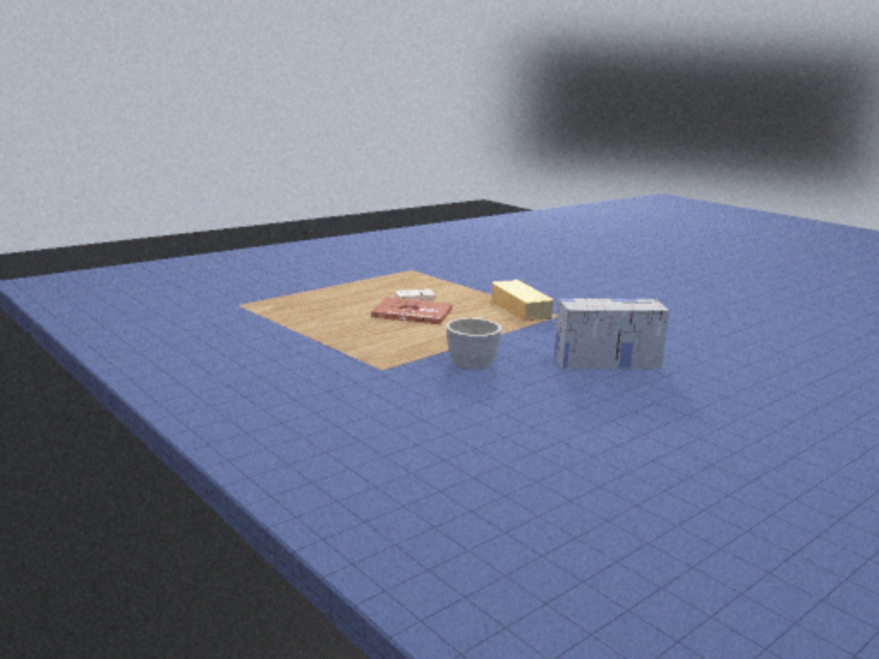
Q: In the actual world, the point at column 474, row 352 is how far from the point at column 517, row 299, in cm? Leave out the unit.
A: 21.3
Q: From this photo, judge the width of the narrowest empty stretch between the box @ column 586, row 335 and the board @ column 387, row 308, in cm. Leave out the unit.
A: 16.3
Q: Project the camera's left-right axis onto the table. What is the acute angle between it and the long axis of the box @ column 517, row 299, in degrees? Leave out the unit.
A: 67
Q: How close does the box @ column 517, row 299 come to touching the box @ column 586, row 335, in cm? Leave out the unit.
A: 12.5
